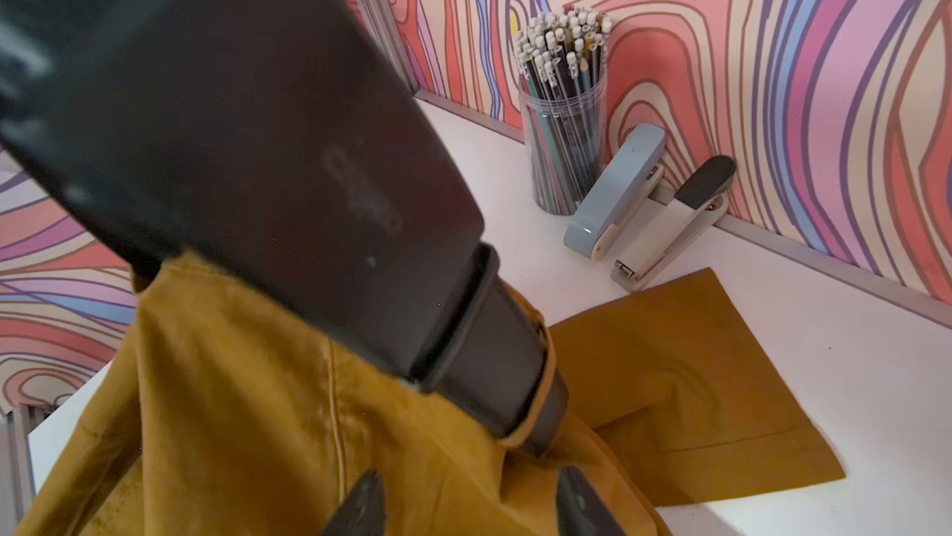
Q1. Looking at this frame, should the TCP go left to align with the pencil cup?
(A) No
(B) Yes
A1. (A)

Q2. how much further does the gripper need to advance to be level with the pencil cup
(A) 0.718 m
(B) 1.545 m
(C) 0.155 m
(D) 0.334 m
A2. (D)

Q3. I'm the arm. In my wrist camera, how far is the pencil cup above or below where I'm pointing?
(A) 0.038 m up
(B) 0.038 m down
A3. (A)

